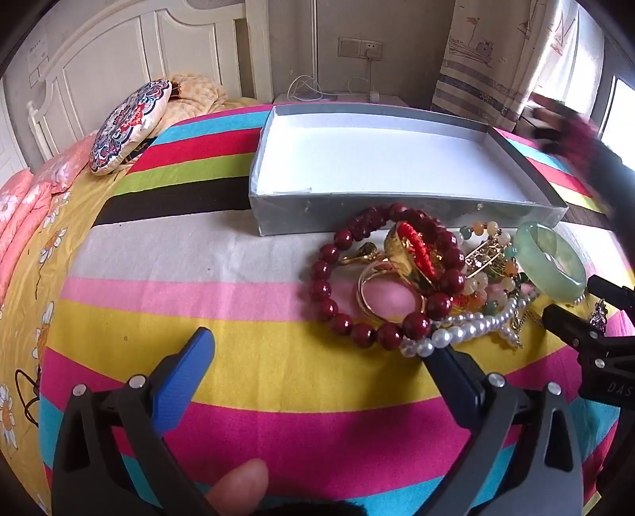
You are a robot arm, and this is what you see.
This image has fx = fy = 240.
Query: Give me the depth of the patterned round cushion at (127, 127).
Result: About 44.1 cm.
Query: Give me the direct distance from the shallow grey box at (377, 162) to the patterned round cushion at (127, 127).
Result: About 67.9 cm.
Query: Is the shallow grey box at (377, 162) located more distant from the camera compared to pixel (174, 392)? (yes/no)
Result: Yes.
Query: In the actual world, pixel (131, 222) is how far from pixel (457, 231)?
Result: About 26.4 cm.
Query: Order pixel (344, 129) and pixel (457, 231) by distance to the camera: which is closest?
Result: Pixel (457, 231).
